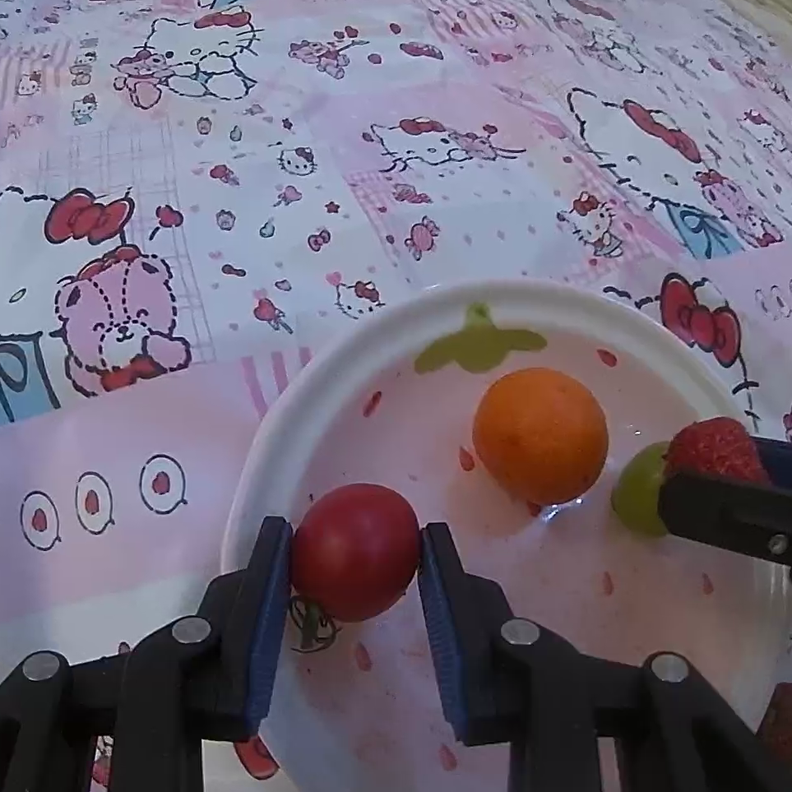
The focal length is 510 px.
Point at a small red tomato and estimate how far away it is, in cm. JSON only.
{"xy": [353, 551], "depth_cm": 10.6}
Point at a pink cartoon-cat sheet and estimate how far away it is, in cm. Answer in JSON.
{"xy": [185, 209], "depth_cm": 18.7}
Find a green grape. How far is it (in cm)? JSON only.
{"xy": [636, 488], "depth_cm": 15.1}
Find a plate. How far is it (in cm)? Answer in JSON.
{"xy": [562, 305], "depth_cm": 17.4}
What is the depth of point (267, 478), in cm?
13.8
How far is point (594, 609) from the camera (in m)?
0.150
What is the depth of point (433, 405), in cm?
16.8
